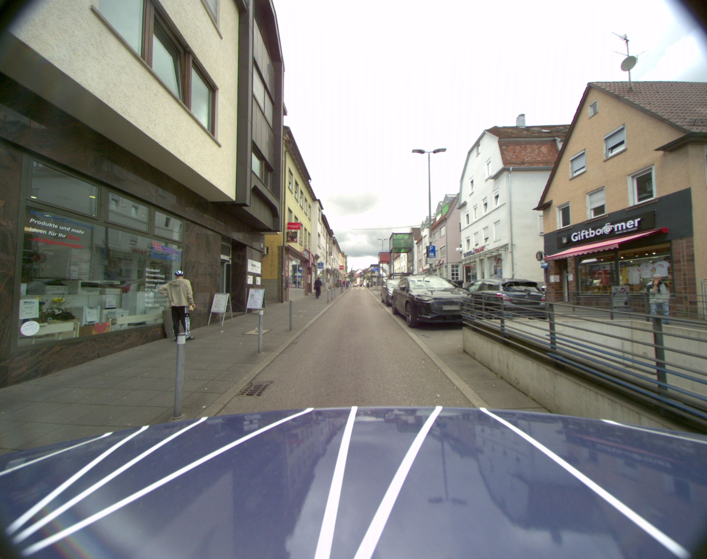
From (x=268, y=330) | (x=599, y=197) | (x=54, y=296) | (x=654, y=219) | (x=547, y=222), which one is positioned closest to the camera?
(x=54, y=296)

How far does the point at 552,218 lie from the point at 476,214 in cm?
1109

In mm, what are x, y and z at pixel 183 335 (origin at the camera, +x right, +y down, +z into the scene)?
(-4015, 1331, 5924)

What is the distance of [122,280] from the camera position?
823 centimetres

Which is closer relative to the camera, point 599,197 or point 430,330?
point 430,330

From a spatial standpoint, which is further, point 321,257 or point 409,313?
point 321,257

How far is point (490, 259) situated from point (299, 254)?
695 inches

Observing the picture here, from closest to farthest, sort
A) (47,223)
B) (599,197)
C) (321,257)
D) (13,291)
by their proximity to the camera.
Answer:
(13,291) → (47,223) → (599,197) → (321,257)

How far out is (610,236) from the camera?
39.5 ft

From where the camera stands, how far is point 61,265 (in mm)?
5928

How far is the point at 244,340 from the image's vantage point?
6794 millimetres

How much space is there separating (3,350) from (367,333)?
6.74 m

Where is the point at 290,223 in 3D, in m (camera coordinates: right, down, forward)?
(-4.41, -3.82, 17.36)

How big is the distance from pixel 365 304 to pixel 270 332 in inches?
367

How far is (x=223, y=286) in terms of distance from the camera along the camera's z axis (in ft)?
34.0

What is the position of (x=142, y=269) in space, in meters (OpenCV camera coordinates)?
(-6.91, -0.32, 8.23)

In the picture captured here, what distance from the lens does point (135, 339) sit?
537 centimetres

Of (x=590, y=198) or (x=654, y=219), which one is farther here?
(x=590, y=198)

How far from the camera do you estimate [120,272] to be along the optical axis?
7.93m

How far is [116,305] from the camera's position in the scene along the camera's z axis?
20.1 ft

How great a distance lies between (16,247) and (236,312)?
7.15 m

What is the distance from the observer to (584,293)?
1383 centimetres

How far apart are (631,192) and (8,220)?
19.1 meters
